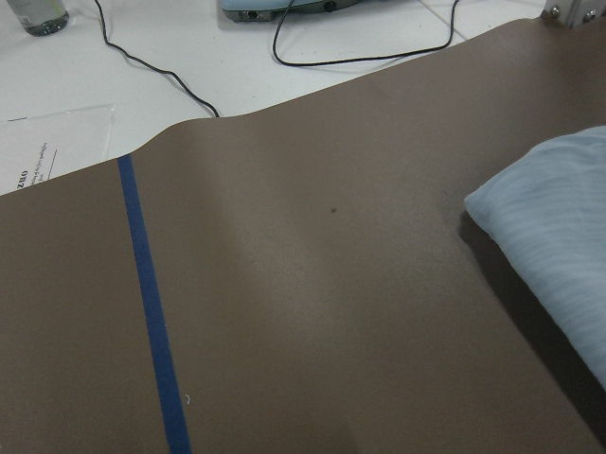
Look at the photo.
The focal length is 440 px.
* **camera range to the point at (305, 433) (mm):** 203
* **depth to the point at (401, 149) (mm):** 303
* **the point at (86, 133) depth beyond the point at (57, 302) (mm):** 256
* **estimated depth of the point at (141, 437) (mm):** 209
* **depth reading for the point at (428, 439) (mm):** 196
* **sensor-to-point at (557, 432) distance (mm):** 192
